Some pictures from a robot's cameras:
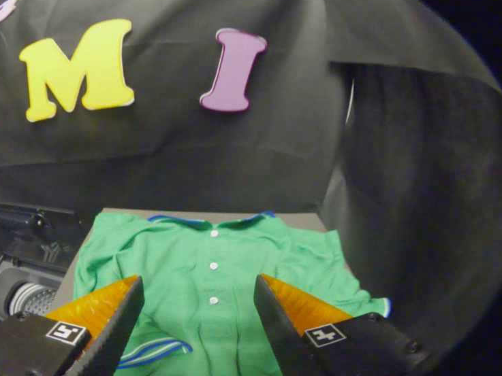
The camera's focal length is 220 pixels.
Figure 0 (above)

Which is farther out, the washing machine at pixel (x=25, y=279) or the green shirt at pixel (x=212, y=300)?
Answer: Of the two, the washing machine at pixel (x=25, y=279) and the green shirt at pixel (x=212, y=300), the farther is the washing machine.
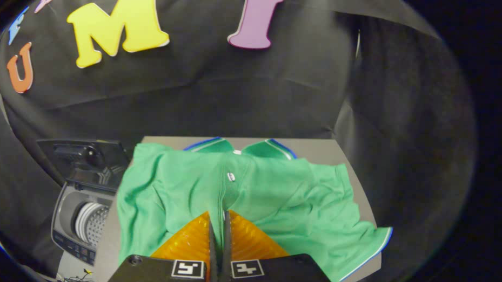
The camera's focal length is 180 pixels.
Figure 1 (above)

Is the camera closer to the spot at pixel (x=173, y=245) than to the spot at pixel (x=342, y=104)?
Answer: Yes
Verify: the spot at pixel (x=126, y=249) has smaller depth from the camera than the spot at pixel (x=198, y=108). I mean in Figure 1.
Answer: Yes
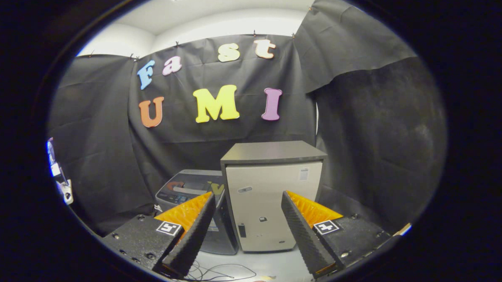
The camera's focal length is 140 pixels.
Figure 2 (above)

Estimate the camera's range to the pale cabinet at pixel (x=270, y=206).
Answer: The distance between the lens and the pale cabinet at pixel (x=270, y=206) is 47.5 cm.
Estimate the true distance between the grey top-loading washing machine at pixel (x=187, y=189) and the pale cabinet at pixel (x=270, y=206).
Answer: The distance separating the grey top-loading washing machine at pixel (x=187, y=189) and the pale cabinet at pixel (x=270, y=206) is roughly 57.1 cm.
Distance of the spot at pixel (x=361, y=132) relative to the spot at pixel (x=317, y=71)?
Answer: Measured point to point, the spot at pixel (x=317, y=71) and the spot at pixel (x=361, y=132) are 46.2 cm apart.
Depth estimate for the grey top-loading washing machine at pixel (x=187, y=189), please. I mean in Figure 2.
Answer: The photo places the grey top-loading washing machine at pixel (x=187, y=189) at a depth of 76.4 cm.
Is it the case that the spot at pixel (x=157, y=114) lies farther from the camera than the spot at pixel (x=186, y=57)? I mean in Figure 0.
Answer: Yes
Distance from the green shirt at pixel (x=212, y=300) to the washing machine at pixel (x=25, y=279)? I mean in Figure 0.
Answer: From the washing machine at pixel (x=25, y=279) to the green shirt at pixel (x=212, y=300) it is 61.6 cm.
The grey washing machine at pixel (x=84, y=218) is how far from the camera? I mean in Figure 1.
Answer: In camera coordinates, the grey washing machine at pixel (x=84, y=218) has a depth of 36.0 cm.
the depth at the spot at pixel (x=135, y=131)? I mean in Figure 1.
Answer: The spot at pixel (x=135, y=131) sits 64.8 cm from the camera.
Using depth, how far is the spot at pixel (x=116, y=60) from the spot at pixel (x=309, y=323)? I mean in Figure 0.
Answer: The distance of the spot at pixel (x=116, y=60) from the spot at pixel (x=309, y=323) is about 67.1 cm.
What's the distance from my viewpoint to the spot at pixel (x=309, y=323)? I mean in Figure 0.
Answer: Seen from the camera, the spot at pixel (x=309, y=323) lies at a depth of 8.4 cm.
